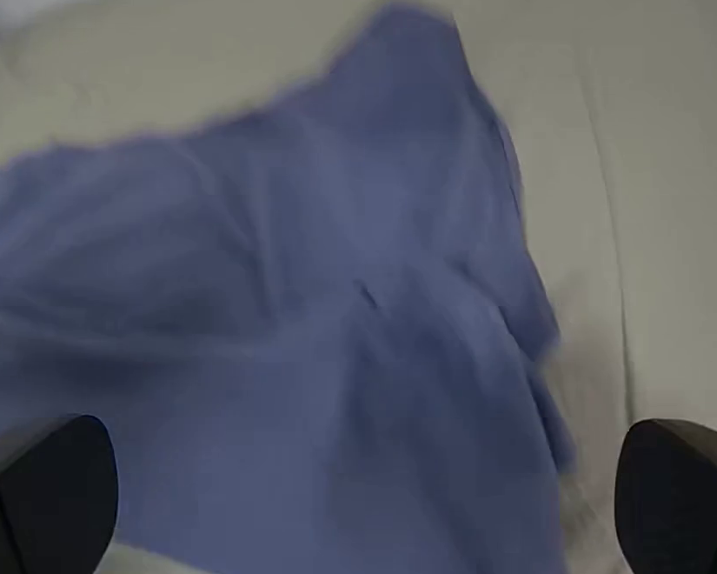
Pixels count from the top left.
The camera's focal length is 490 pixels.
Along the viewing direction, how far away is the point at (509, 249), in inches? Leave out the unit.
11.7
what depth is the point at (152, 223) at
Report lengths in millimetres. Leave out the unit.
382
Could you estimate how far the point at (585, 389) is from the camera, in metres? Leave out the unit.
0.244
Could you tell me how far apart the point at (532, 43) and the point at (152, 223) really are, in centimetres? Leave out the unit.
39.1
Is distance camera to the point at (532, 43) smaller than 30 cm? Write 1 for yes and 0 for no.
0
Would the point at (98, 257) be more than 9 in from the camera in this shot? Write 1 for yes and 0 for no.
1
